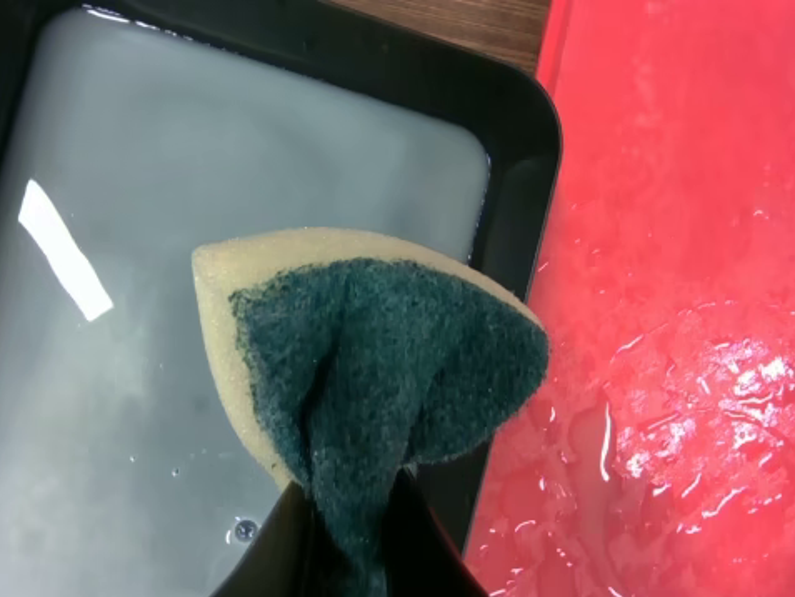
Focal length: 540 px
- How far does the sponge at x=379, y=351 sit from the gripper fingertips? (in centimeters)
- 3.3 cm
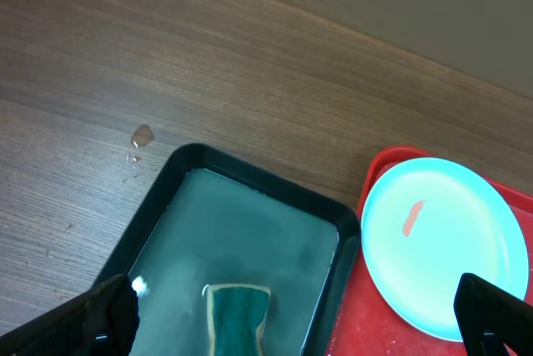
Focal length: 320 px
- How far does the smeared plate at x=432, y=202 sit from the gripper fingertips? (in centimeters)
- 30.5 cm
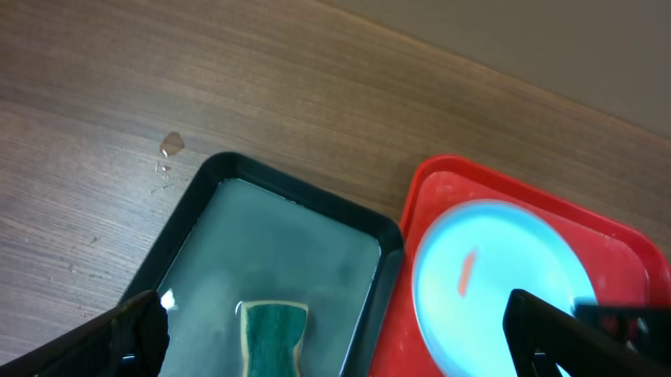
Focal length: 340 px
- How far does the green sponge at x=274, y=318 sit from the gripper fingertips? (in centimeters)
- 18.8 cm
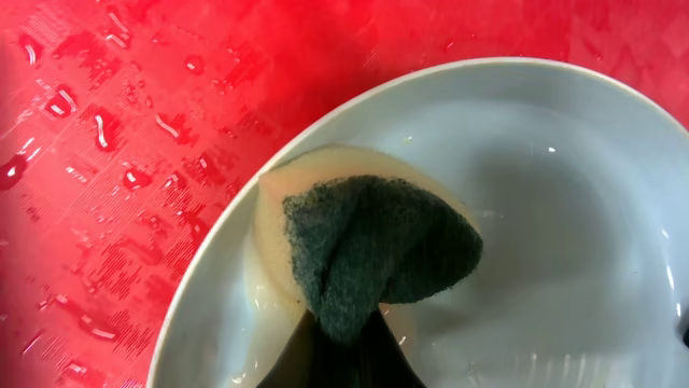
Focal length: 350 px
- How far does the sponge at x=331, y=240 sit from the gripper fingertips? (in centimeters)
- 2.6 cm
